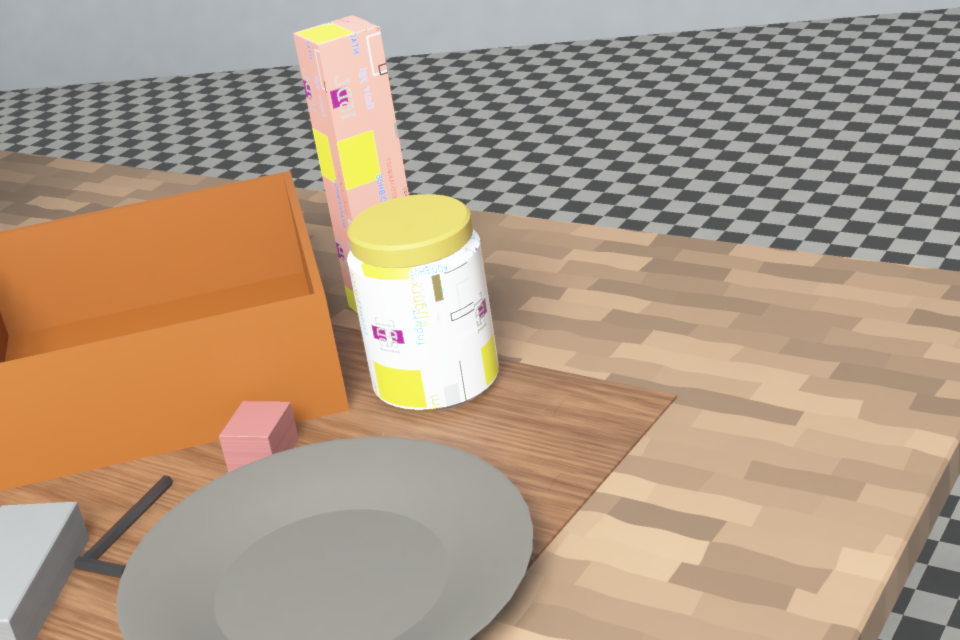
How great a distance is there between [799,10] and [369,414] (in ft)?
9.35

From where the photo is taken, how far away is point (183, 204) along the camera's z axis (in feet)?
3.42

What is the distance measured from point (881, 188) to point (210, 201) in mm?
1850

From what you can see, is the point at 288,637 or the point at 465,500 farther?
the point at 465,500

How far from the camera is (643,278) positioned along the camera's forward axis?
1.01m

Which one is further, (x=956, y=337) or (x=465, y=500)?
(x=956, y=337)

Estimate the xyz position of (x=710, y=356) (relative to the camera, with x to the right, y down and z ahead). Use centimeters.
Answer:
(14.5, 2.3, 90.9)

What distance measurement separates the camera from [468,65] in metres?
3.56

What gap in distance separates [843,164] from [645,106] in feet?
1.80

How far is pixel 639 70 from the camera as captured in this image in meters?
3.36

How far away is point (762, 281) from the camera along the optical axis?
98.5cm

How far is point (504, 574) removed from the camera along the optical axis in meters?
0.72

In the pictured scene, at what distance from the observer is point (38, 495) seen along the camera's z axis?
0.87m

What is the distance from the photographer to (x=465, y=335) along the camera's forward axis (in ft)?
2.85

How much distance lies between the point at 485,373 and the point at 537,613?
209 mm

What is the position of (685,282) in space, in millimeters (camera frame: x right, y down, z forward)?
(142, -26, 999)

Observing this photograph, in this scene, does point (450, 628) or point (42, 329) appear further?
point (42, 329)
